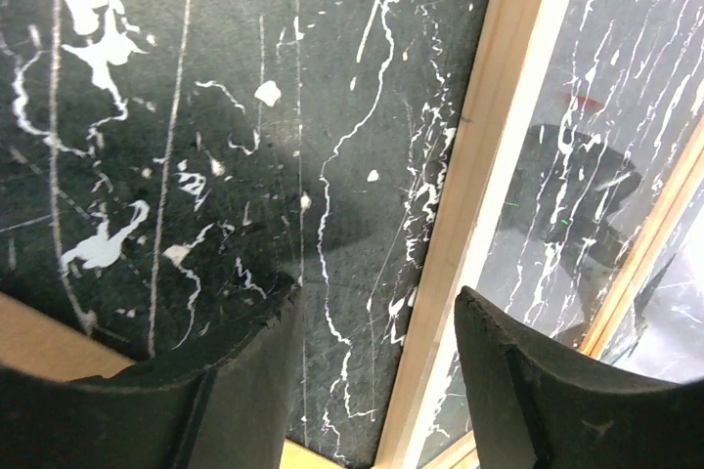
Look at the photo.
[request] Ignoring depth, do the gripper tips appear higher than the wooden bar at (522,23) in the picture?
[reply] No.
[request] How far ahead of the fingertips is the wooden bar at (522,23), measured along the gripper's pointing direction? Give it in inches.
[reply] 2.2 inches or so.
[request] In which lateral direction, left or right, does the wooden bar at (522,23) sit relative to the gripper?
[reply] Right, that's it.
